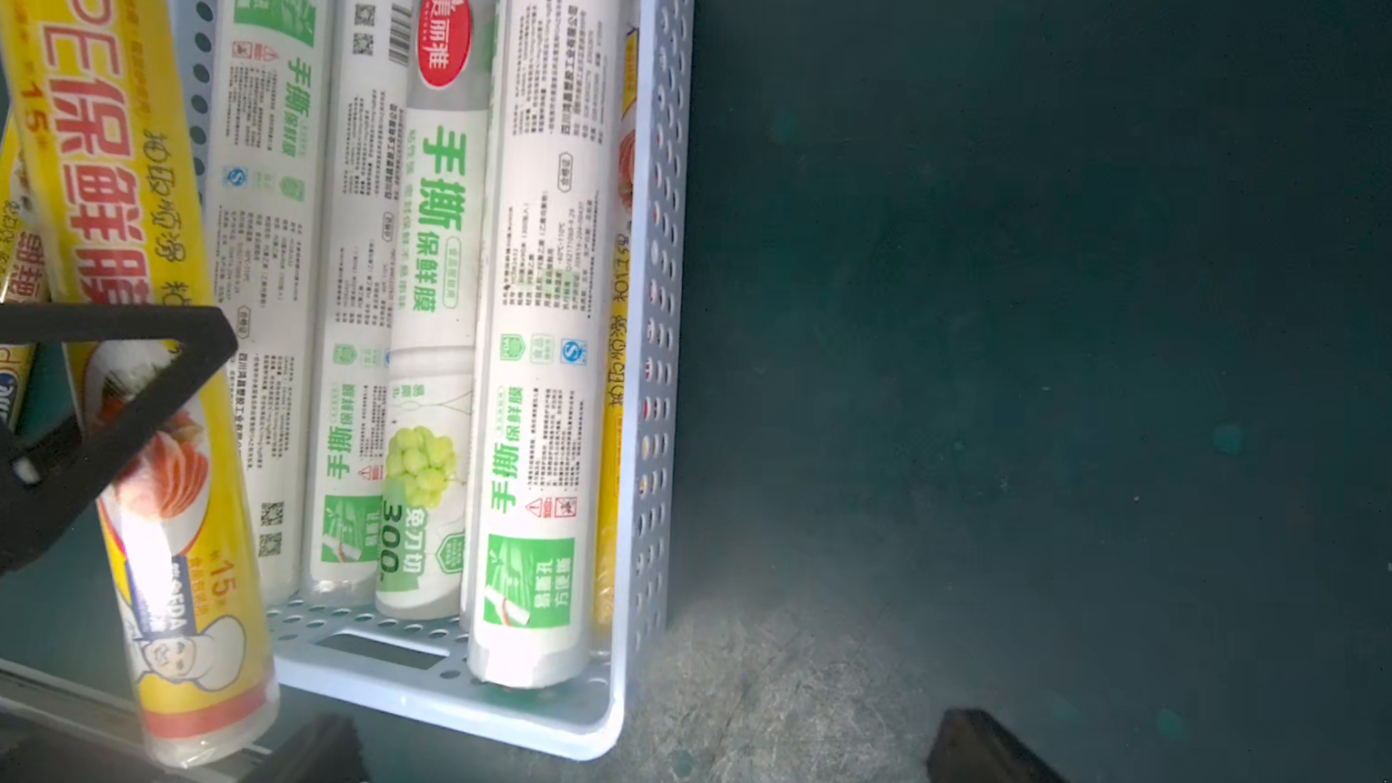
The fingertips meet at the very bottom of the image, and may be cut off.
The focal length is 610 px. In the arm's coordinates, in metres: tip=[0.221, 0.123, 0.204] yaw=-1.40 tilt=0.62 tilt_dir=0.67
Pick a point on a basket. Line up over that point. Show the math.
Basket: pixel (395, 667)
Going straight down, the gripper lands at: (771, 561)
Offset right in the picture ≈ -0.148 m
Offset up in the picture ≈ -0.039 m
Picture right, in the arm's axes = (cos(yaw), sin(yaw)) = (cos(-1.40), sin(-1.40)) = (0.170, -0.985)
Picture up, in the arm's axes = (-sin(yaw), cos(yaw)) = (0.985, 0.170)
Move = offset right × picture right + offset up × picture up = -0.148 × (0.170, -0.985) + (-0.039) × (0.985, 0.170) = (-0.064, 0.139) m
Goal = tip + move = (0.221, 0.123) + (-0.064, 0.139) = (0.157, 0.262) m
Distance to move = √((-0.064)² + 0.139²) = 0.153 m
Lined up before moving (within 0.02 m)? 0.153 ≥ 0.02, so no
